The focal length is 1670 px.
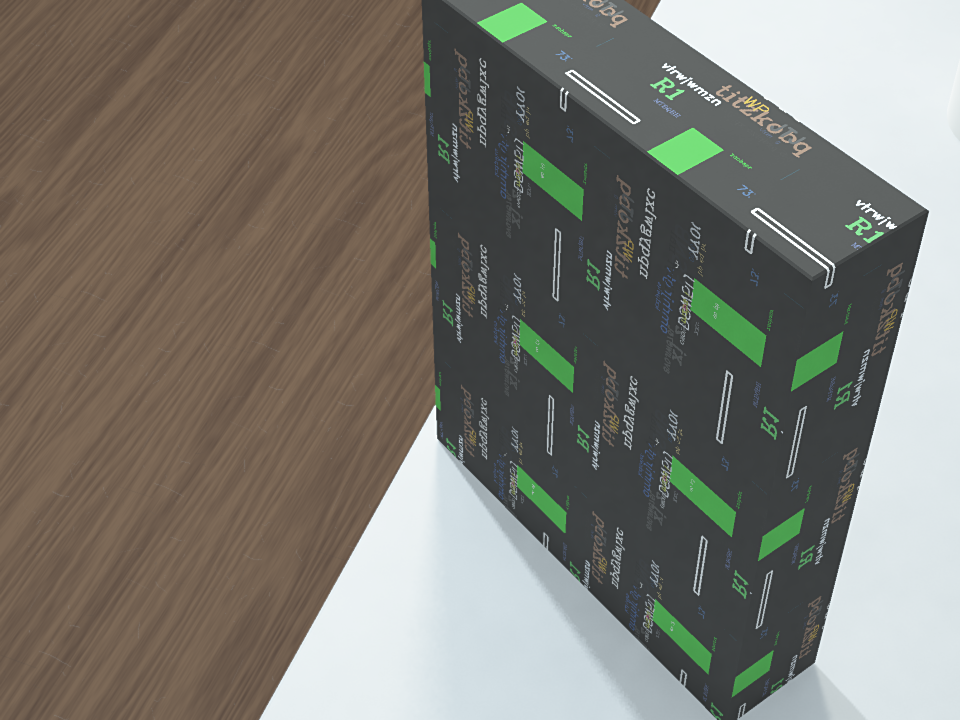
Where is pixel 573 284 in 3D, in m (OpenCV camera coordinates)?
(0.036, -0.029, 0.644)

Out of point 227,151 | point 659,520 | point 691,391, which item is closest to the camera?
point 691,391

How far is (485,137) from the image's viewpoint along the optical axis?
2.125 feet

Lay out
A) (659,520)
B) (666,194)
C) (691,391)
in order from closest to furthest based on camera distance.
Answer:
(666,194) → (691,391) → (659,520)

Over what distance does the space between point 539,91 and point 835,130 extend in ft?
1.432

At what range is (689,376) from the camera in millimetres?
606

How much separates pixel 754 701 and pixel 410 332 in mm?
1446

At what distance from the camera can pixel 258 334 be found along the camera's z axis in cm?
213.4

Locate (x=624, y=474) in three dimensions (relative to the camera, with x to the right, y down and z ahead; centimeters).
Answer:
(5.9, 4.7, 68.2)

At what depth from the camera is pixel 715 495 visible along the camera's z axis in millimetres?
630

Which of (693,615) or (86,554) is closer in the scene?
(693,615)

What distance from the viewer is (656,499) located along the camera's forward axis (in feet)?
2.195

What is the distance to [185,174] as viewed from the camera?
235.2 cm

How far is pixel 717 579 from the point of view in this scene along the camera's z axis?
2.160ft

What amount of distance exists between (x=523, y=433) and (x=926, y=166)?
0.360 m

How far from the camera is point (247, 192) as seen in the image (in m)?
2.325

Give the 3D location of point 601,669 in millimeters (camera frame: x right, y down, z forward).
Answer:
(53, 136, 734)

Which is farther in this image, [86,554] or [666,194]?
[86,554]

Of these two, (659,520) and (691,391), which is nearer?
(691,391)

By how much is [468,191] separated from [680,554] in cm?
17.0

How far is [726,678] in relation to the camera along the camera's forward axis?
0.691 meters

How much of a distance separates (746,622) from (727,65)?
0.478 metres

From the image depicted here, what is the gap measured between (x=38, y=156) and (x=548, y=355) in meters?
1.838
